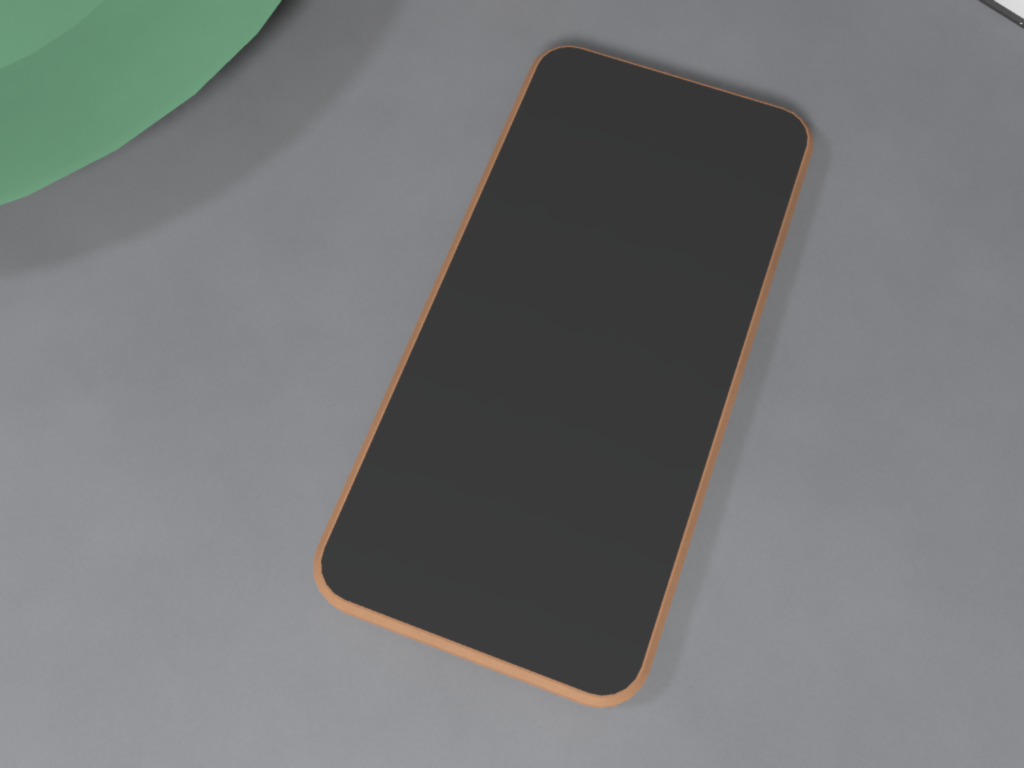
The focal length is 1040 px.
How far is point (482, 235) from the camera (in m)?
0.25
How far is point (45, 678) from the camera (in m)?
0.22
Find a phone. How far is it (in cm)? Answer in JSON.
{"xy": [571, 378], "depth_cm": 23.8}
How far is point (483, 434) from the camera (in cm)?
23.3
